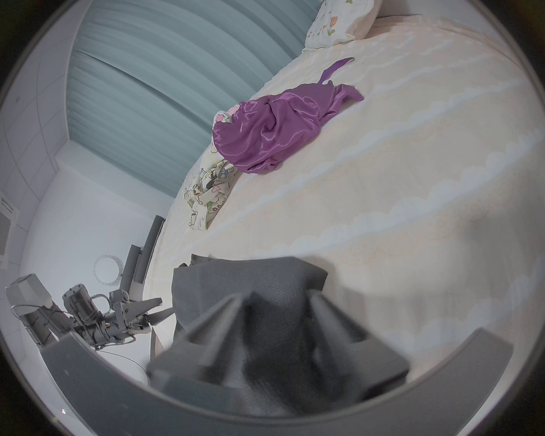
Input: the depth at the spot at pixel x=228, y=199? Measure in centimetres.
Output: 28.9 cm, roughly.
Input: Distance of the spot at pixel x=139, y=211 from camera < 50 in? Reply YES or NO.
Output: NO
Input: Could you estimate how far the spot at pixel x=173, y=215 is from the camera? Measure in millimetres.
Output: Roughly 934 mm.
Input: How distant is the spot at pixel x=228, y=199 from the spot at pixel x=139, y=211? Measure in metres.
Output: 2.825 m or so.
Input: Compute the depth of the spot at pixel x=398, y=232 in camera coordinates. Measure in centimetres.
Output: I'd say 7.7 cm.
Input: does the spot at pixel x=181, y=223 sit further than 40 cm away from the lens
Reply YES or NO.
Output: YES
